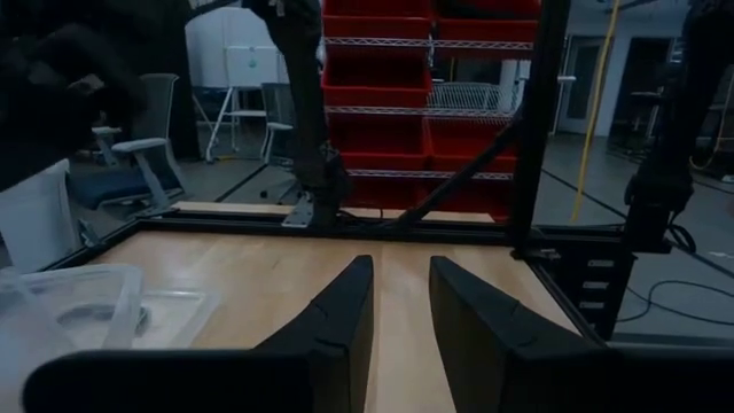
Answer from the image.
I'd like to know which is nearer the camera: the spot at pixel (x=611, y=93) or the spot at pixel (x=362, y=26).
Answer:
The spot at pixel (x=362, y=26)
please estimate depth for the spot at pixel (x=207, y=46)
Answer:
About 4.41 m
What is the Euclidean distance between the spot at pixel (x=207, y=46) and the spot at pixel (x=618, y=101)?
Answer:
About 5.53 m
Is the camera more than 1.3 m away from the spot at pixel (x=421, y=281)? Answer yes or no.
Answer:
No
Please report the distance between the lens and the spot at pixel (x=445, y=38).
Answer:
About 1.81 m
